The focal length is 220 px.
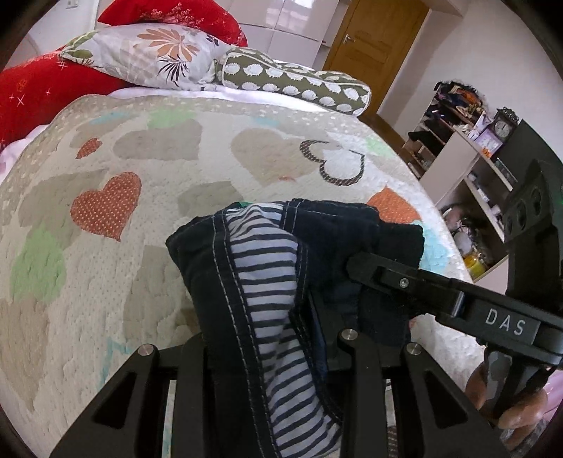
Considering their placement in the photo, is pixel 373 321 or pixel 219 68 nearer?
pixel 373 321

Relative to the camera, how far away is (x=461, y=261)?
27.7 centimetres

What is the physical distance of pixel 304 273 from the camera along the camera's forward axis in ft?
0.333

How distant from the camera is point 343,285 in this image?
0.114m

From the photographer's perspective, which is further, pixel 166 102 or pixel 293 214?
pixel 166 102

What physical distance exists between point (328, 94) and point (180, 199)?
473 millimetres

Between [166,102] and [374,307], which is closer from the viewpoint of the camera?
[374,307]

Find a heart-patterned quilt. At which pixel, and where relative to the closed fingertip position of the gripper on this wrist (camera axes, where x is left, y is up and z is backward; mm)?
(148, 282), offset (102, -1, -14)

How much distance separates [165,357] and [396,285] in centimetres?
11.2

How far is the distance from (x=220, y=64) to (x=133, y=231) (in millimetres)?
477

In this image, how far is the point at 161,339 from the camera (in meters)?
0.123

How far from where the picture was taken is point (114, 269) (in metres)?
0.140

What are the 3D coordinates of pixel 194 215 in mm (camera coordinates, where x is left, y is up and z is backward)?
(79, 20, -191)

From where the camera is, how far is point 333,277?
113mm

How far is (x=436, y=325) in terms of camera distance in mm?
189

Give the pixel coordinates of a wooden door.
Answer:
(373, 45)

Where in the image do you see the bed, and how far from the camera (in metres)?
[140,158], 0.212 metres

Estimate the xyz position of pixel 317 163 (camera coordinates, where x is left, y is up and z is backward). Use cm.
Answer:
(-5.5, 10.5, -29.6)

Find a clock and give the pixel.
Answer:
(503, 124)

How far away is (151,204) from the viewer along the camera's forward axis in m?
0.184

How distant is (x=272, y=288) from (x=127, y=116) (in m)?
0.376
